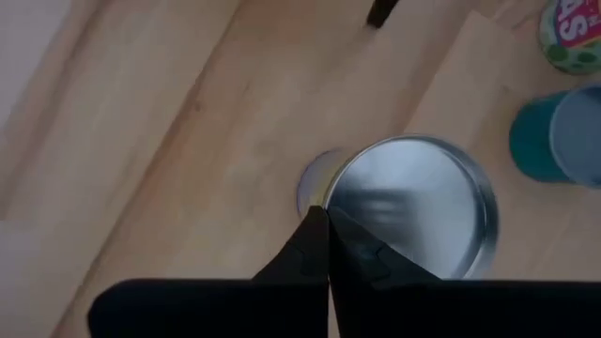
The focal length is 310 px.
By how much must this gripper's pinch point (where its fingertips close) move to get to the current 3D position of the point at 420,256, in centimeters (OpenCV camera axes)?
(3.9, 1.6, 1.6)

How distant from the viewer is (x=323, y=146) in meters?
0.206

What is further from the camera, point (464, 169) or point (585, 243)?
point (585, 243)

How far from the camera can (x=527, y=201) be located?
0.714 ft

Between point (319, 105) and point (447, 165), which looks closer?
point (447, 165)

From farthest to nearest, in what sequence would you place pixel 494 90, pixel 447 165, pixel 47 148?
pixel 494 90 → pixel 47 148 → pixel 447 165

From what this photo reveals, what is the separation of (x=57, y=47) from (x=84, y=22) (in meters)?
0.023

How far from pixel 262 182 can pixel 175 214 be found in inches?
2.40

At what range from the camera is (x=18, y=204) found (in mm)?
192

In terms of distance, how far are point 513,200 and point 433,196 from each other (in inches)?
5.26

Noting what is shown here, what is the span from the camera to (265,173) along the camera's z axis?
0.668 ft

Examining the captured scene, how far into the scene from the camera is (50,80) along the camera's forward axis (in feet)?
0.637

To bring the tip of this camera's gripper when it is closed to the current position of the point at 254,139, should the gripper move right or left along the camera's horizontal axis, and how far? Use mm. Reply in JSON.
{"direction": "left", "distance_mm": 42}

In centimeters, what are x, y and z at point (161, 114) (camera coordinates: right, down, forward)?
(-9.3, -3.8, 19.9)

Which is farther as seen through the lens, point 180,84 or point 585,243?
point 585,243

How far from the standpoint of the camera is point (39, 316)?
194 mm

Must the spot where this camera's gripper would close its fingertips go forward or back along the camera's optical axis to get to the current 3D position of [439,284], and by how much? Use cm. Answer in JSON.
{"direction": "back", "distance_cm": 7.3}

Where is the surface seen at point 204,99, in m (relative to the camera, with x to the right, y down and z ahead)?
(-0.065, -0.048, 0.200)

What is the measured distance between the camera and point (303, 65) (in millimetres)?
204

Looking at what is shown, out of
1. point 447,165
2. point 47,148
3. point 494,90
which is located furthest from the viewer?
point 494,90

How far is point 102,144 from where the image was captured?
196 mm

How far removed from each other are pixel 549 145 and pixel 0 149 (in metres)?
0.343

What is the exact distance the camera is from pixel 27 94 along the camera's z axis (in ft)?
0.633

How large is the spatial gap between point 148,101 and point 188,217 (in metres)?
0.080

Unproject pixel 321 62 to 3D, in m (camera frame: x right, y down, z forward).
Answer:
(0.013, -0.074, 0.205)

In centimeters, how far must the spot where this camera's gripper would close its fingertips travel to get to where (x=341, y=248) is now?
3.2

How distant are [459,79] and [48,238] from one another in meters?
0.295
